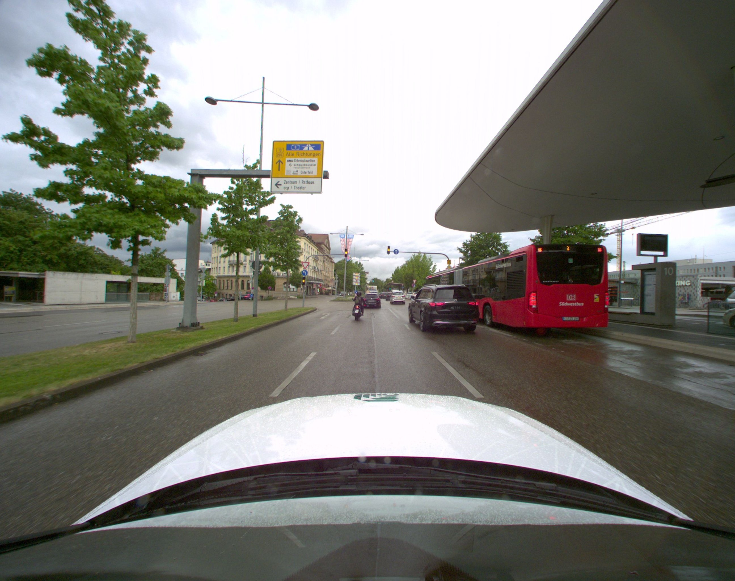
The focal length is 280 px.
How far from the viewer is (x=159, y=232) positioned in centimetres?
716

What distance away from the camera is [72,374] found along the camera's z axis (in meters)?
4.80

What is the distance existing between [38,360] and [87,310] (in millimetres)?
23081

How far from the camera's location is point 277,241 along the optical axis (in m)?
20.7

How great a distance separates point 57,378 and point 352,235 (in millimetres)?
47489

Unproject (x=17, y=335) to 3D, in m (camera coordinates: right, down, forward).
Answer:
(-14.01, 1.83, 10.86)

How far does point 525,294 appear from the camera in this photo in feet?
29.1

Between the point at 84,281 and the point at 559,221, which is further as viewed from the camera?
the point at 84,281

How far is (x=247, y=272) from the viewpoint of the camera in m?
74.5

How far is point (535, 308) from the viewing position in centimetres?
878

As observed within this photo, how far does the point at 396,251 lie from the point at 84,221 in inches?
974

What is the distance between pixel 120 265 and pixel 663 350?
9536 cm

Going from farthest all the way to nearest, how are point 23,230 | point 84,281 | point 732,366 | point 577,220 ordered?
point 23,230
point 84,281
point 577,220
point 732,366

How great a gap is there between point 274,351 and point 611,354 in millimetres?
8165

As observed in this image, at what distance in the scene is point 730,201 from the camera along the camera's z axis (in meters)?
16.2

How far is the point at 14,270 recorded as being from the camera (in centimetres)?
2821

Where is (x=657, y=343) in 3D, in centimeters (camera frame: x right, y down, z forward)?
(761, 145, 736)

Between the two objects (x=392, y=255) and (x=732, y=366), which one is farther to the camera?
(x=392, y=255)

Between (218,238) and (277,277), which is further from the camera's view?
(277,277)

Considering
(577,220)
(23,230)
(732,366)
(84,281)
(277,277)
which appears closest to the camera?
(732,366)

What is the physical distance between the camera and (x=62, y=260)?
1335 inches

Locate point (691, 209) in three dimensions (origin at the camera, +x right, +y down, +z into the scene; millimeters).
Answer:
(21058, -5204, 18183)

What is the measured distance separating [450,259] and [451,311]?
21638 millimetres
